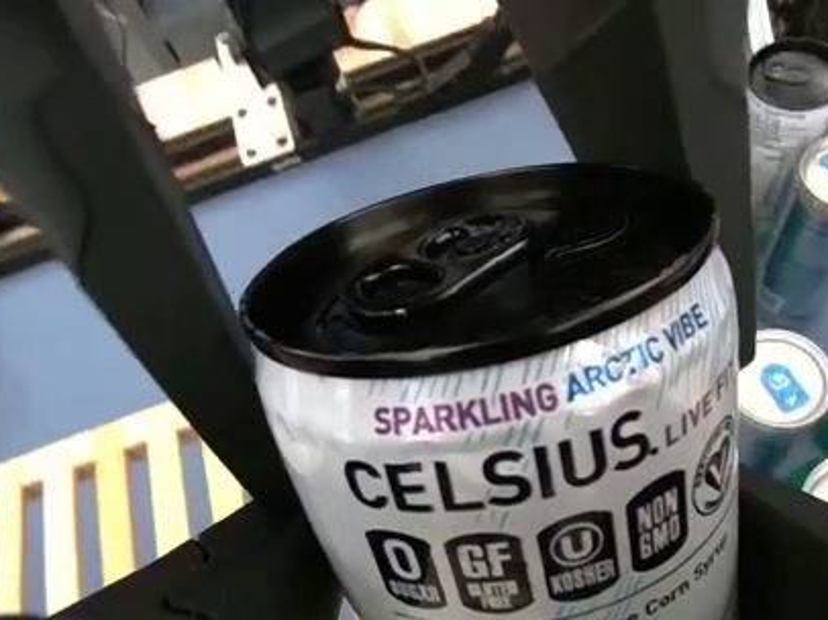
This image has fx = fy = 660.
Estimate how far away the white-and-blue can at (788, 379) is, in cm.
33.5
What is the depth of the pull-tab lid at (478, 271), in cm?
7.6
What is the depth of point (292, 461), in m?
0.07
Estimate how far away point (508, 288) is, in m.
0.08
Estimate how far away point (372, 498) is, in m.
0.07
